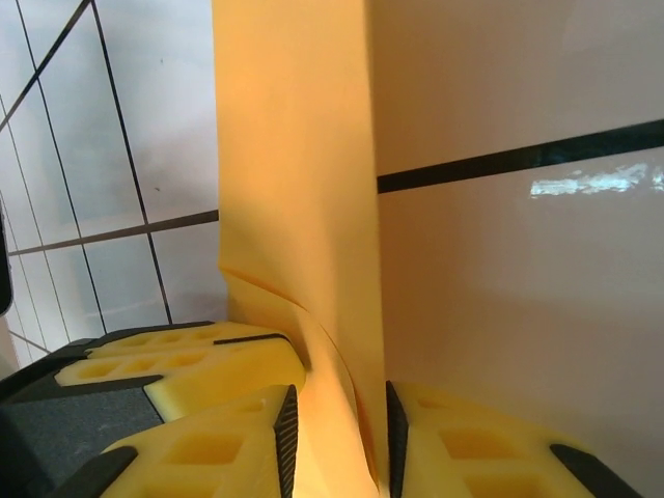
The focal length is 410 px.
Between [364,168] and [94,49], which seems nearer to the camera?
[364,168]

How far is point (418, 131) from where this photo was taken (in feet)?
0.28

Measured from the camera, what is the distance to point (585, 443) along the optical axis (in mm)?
78

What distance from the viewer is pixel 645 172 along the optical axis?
0.06 m

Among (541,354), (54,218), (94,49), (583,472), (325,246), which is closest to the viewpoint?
(583,472)

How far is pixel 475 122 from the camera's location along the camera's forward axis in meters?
0.08

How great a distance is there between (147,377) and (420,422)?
2.65 inches

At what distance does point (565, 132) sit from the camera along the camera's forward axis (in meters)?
0.07

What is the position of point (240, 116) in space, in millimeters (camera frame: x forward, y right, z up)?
(123, -27, 41)

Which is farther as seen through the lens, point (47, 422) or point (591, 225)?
point (47, 422)

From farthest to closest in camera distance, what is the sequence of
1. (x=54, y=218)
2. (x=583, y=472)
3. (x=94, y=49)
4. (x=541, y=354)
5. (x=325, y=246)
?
1. (x=54, y=218)
2. (x=94, y=49)
3. (x=325, y=246)
4. (x=541, y=354)
5. (x=583, y=472)

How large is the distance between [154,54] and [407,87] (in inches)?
4.29

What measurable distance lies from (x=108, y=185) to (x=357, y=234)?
0.16 meters

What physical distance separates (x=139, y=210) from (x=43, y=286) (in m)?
0.24

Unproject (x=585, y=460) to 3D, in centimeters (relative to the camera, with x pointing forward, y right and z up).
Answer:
(6.0, 3.7, -3.0)

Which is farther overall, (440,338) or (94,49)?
(94,49)

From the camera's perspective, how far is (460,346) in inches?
3.58

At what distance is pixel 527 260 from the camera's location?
0.08 metres

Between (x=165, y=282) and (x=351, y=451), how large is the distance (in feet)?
0.38

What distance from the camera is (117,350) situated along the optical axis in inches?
4.91

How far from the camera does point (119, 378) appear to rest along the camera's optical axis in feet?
0.34

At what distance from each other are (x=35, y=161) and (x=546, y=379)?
331 millimetres

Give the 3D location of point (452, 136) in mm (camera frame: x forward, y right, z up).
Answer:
(81, 24, 23)
